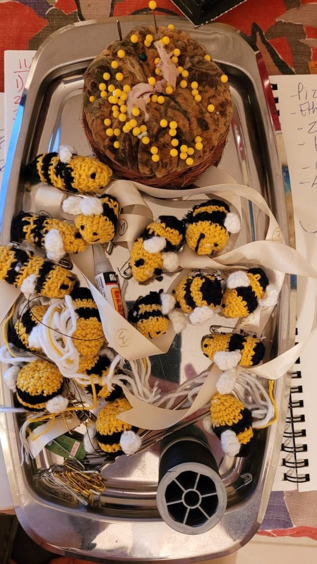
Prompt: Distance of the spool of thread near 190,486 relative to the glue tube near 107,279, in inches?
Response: Roughly 5.3 in

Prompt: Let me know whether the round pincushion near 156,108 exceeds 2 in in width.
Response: Yes

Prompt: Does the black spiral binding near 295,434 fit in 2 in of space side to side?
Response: Yes

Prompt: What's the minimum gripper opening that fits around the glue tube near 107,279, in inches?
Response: Roughly 0.5 in

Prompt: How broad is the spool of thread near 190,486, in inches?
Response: Roughly 1.5 in

